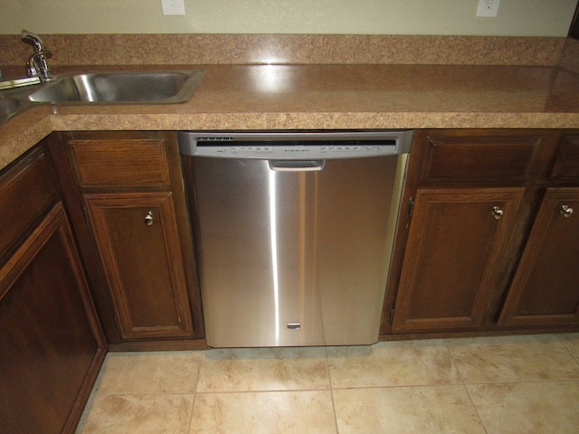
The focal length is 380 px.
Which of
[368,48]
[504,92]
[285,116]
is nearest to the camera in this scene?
[285,116]

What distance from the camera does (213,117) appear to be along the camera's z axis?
993 mm

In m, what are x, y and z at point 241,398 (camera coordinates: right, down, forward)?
(-0.17, 0.62, 1.31)

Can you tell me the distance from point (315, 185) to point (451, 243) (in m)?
0.51

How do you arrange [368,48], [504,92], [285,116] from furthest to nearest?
[368,48]
[504,92]
[285,116]

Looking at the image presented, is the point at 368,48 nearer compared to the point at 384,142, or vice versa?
the point at 384,142

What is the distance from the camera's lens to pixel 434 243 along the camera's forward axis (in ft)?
4.05

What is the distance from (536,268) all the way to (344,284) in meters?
0.67

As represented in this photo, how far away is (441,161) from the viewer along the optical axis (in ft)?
3.59

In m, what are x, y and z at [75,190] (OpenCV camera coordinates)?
(-0.61, -0.08, 1.09)

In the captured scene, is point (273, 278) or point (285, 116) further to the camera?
point (273, 278)

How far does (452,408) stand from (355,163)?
910 millimetres

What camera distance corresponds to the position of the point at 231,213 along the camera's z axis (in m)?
1.11

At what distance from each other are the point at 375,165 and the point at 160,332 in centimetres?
94

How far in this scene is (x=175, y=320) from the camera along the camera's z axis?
4.41 ft

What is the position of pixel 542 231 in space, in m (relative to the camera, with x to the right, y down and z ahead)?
(0.82, 0.05, 1.23)

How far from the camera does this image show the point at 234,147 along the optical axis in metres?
1.02

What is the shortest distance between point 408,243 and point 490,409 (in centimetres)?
64

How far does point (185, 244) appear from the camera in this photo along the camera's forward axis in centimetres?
119

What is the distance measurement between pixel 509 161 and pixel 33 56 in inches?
61.5

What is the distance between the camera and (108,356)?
145cm

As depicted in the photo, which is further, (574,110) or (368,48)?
(368,48)

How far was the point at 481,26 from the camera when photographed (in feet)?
5.06
